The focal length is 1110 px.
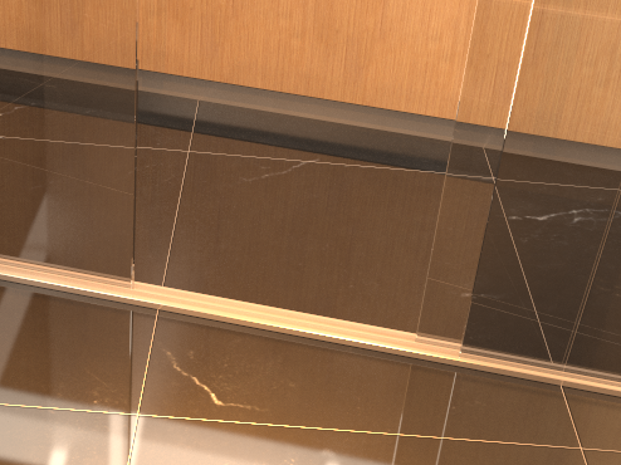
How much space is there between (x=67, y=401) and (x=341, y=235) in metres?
1.06

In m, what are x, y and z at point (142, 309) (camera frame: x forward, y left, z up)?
(2.82, 0.43, -0.20)

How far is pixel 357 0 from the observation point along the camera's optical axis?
3.65 metres

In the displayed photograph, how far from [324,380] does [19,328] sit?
2.47 ft

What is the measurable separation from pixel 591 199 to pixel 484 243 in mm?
260

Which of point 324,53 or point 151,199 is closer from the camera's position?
point 151,199

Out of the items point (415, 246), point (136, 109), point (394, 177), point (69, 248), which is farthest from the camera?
point (394, 177)

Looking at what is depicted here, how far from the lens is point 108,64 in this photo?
2.57 m

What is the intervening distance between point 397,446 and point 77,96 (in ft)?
3.61

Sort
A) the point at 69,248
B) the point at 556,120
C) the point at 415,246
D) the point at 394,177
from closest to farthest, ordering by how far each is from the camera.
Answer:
the point at 556,120, the point at 69,248, the point at 415,246, the point at 394,177

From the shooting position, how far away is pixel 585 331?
2.65 meters

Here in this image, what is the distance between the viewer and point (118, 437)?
7.85 ft

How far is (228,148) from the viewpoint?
3.66m

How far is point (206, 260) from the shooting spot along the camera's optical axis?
305cm

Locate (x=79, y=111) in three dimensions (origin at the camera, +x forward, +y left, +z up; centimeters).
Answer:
(264, 55, 29)

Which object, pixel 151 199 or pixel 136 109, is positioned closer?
pixel 136 109

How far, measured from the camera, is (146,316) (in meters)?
2.80

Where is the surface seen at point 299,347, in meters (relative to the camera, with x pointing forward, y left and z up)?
(2.75, 0.03, -0.28)

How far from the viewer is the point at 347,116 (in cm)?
391

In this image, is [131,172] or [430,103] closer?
[131,172]

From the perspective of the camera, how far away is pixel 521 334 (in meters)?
2.69

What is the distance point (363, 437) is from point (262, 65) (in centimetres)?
171

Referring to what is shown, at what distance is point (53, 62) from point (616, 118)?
1274 mm
